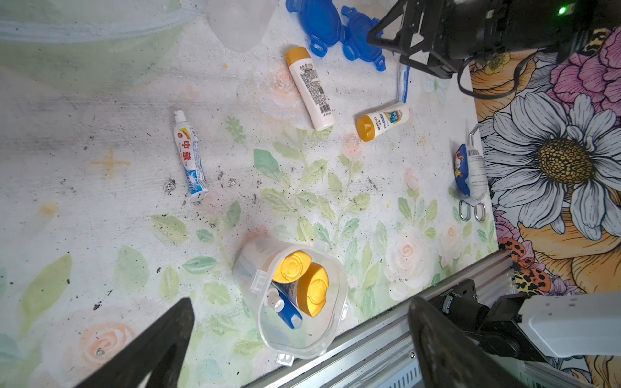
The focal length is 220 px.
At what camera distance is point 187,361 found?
0.808ft

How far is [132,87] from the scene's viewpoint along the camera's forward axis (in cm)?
24.9

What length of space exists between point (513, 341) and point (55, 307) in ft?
1.91

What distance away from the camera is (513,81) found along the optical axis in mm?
573

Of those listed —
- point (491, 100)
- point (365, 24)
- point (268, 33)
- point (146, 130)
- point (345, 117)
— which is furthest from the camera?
point (491, 100)

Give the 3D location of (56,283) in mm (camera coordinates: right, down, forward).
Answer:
(-234, 85, 206)

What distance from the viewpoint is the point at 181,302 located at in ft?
0.29

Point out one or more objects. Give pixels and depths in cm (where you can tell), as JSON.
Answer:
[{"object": "clear cup", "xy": [322, 339]}, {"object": "white-blue tube", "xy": [190, 157], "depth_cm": 25.2}]

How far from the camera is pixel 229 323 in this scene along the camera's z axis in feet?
0.89

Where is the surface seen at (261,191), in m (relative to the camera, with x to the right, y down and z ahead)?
(-0.059, 0.005, 0.304)

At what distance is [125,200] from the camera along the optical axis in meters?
0.23

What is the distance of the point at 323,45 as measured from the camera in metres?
0.37

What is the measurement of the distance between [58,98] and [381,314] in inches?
20.42

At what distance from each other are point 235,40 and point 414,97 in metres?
0.38

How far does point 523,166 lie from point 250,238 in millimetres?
714

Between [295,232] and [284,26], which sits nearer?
[295,232]

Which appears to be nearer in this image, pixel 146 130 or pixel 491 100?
pixel 146 130

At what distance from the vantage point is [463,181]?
50.4 centimetres
